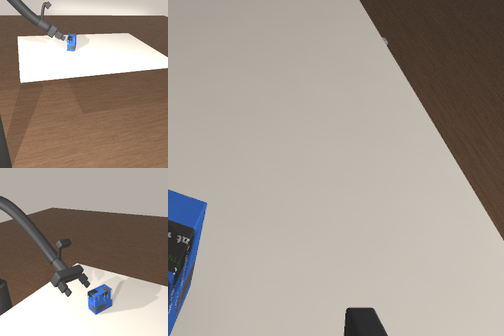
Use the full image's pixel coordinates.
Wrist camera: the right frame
Which would the camera see as farther away: the spot at (189, 223) or the spot at (292, 285)?

The spot at (292, 285)

Which would the camera see as farther away: the spot at (373, 99) or the spot at (283, 272)?

The spot at (373, 99)

Which would the camera see as farther away: the spot at (483, 47) or the spot at (475, 176)?

The spot at (483, 47)

camera to the spot at (205, 112) distance pls
No need to be exact. Don't use digits.

Thirty-five centimetres

